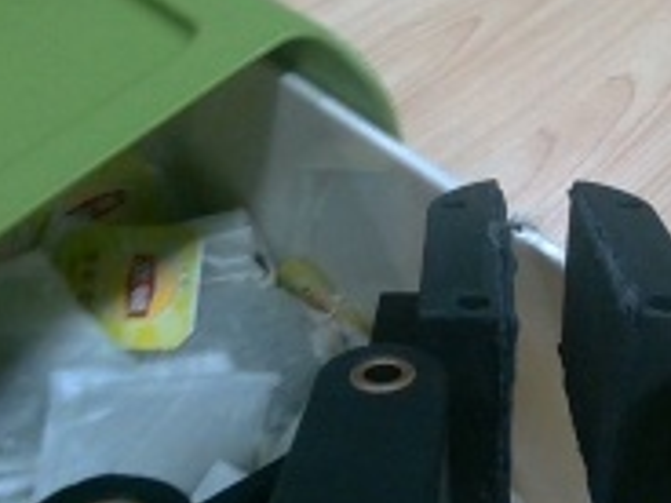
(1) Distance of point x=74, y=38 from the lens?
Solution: 5.3 inches.
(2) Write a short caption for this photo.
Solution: Gripper at an open bin
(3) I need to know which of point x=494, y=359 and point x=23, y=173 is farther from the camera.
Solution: Point x=23, y=173.
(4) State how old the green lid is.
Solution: I can't tell the age of the green lid from a photo.
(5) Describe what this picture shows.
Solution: A black gripper is at the edge of a white bin with a green lid, which holds clear plastic packaging and a yellow tag, on a light wood-grain surface.
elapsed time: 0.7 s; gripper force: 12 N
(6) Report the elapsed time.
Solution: 0.7 s
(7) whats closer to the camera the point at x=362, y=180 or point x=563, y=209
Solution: The point at x=362, y=180.
